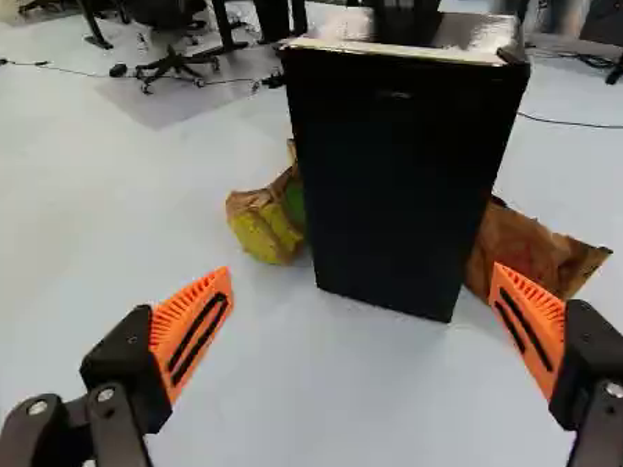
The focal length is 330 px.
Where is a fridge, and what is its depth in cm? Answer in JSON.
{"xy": [398, 166], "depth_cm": 72.8}
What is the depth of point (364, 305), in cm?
110.9
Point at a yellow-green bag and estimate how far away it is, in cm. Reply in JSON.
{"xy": [269, 218], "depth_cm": 118.0}
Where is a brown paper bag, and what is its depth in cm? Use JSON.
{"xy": [535, 252], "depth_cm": 97.9}
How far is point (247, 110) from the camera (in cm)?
223.5
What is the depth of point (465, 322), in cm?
105.6
